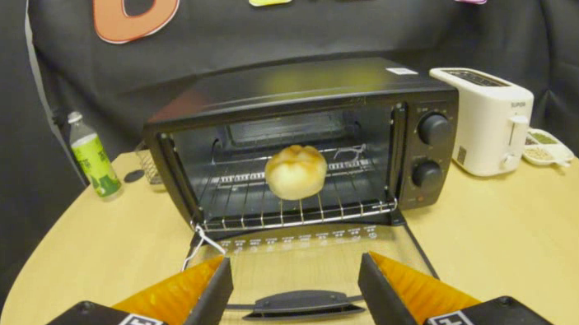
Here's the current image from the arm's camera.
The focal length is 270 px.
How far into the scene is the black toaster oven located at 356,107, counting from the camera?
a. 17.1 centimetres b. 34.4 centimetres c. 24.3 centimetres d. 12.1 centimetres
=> c.
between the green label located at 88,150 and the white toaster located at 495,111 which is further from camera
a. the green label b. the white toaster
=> a.
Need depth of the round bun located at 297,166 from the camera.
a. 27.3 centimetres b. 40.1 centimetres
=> a.
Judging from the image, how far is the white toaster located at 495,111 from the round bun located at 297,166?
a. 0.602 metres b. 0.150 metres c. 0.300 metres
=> c.
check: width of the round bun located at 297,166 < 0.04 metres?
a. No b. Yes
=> a.
